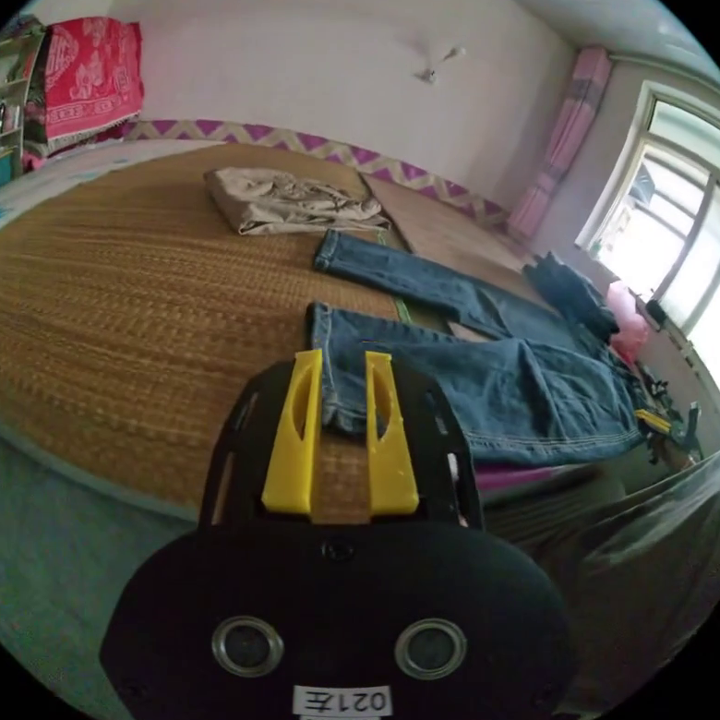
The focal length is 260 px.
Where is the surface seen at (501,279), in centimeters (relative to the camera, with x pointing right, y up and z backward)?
(54.5, 30.3, -89.0)

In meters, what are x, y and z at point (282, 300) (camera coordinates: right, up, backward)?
(-0.106, 0.082, -0.345)

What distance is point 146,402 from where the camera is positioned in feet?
0.616

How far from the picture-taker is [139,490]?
5.65 inches

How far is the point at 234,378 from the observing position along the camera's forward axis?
24.0cm

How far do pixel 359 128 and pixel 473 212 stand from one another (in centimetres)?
131.4

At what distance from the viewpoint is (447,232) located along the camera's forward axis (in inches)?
43.30

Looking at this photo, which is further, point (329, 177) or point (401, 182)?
point (401, 182)

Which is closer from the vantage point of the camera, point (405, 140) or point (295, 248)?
point (295, 248)

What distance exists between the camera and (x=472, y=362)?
36.9 cm

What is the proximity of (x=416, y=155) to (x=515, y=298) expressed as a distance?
1.837 m

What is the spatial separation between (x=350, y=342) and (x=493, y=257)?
1154mm

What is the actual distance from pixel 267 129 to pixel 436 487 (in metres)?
2.407

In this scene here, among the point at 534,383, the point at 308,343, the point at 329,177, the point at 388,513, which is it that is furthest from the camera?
the point at 329,177

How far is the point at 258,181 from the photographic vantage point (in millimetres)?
611

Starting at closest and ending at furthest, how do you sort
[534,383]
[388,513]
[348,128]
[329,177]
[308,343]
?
[388,513] < [308,343] < [534,383] < [329,177] < [348,128]

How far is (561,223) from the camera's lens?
169.8 cm

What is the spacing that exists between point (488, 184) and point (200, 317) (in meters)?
2.736

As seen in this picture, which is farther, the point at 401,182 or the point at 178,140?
the point at 401,182

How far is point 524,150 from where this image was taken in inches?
67.20

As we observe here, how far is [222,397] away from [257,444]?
17.6cm

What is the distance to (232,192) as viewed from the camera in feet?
1.560

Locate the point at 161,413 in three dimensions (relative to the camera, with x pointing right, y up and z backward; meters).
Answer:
(-0.175, -0.049, -0.188)
